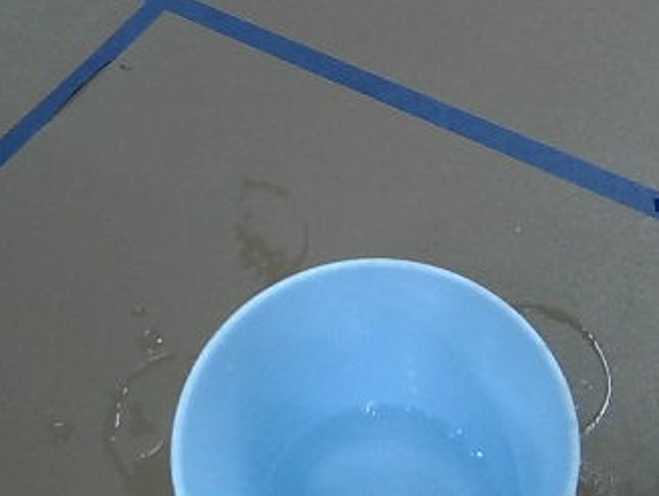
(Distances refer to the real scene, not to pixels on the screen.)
Prompt: Estimate the distance that separates the spot at [561, 347] and the spot at [93, 69]. Reply in plain English.
Response: The distance is about 8.0 inches.

Prompt: what depth is the spot at [464, 226] at
Reply in plain English.
Response: It's roughly 11.9 inches from the lens.

Prompt: How far away does the spot at [93, 69] sit from the point where this was shot? Reply in plain English.
Response: Around 14.0 inches.

Prompt: Which is nearer to the camera, would you say: the spot at [208, 404] or the spot at [643, 190]? Reply in plain English.
Response: That's the spot at [208, 404].

Prompt: distance camera the spot at [645, 121]
Reply in plain English.
Response: 12.5 inches from the camera.

